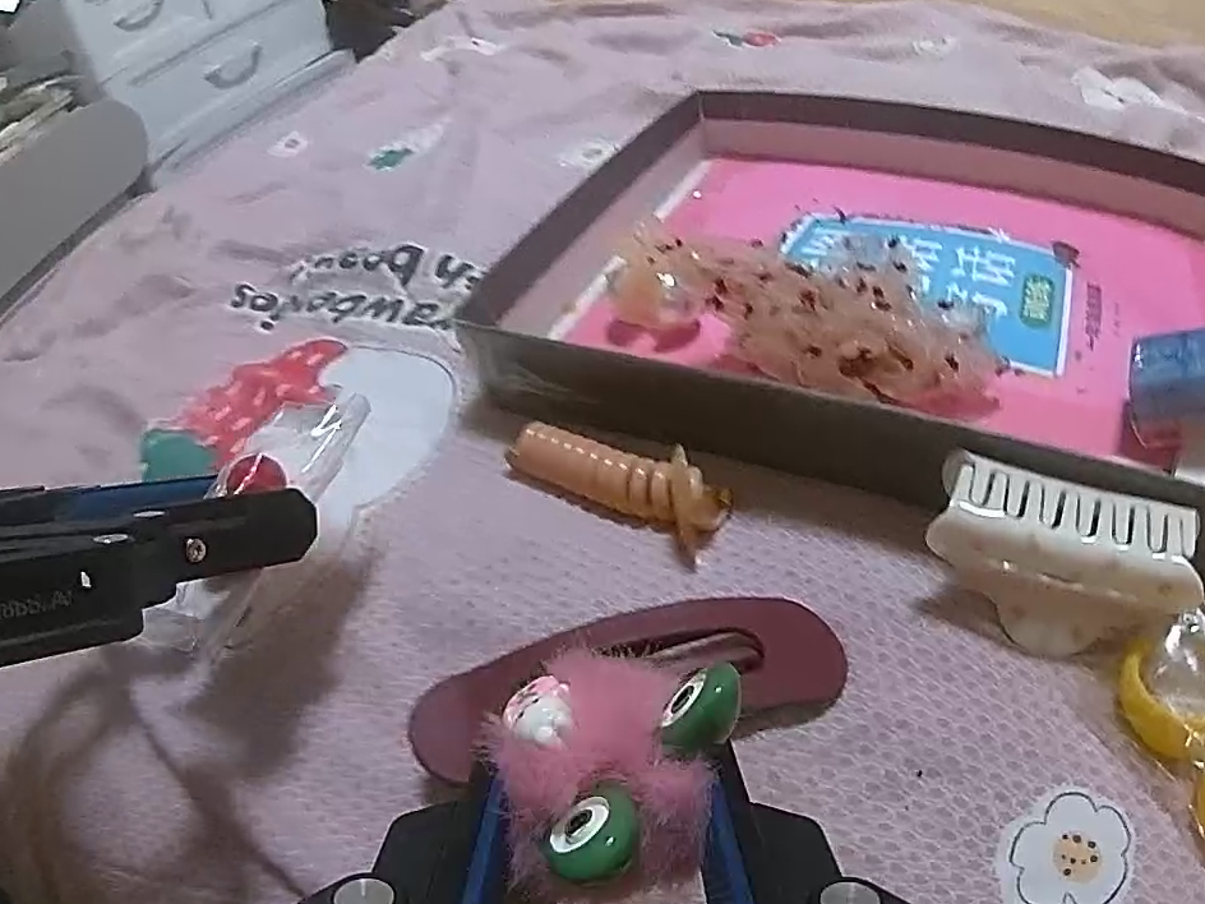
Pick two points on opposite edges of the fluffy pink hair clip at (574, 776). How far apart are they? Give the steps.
Physical size ≈ 2.8 cm
Edges: (495, 769), (710, 790)
Size in the image = √((710 - 495)² + (790 - 769)²) = 216 px
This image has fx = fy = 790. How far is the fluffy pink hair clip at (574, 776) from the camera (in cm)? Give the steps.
Distance = focal length × physical size / size in the image = 790 × 2.8 / 216 = 10.2 cm
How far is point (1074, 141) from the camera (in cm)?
28.6
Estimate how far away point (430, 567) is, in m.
0.241
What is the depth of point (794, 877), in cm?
8.1
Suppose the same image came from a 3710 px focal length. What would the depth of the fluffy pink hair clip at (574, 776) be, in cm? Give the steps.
Distance = focal length × physical size / size in the image = 3710 × 2.8 / 216 = 48.1 cm
